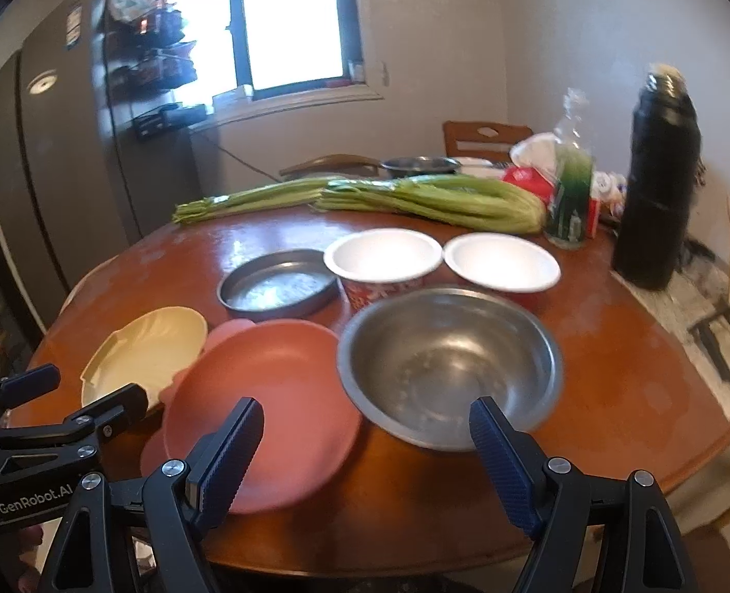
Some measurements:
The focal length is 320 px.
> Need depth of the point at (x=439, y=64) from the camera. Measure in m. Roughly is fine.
Estimated at 1.15m.
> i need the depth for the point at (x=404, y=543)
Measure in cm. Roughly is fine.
Somewhere near 13cm.
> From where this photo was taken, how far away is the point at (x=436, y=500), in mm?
About 149mm from the camera.
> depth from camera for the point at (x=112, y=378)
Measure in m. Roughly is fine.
Somewhere near 0.23m.
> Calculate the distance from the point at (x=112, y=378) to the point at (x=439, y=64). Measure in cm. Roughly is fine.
Straight line: 158cm.
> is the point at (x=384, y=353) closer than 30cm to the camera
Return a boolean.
True
